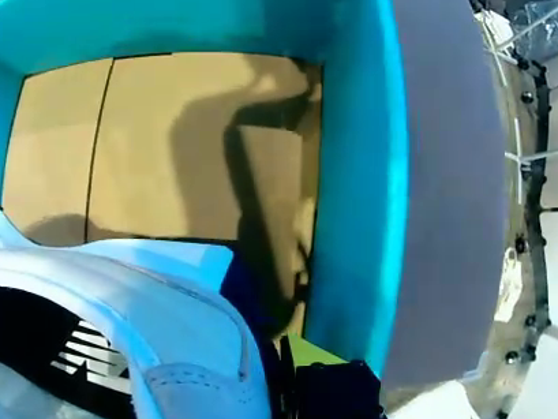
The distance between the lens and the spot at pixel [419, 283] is 0.253 metres.
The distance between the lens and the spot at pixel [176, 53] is 0.240 metres.
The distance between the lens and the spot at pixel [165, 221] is 0.234 metres.
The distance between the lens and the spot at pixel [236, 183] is 0.239 metres.
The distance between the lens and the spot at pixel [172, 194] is 0.236 metres.
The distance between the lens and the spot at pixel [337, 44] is 0.195 metres.
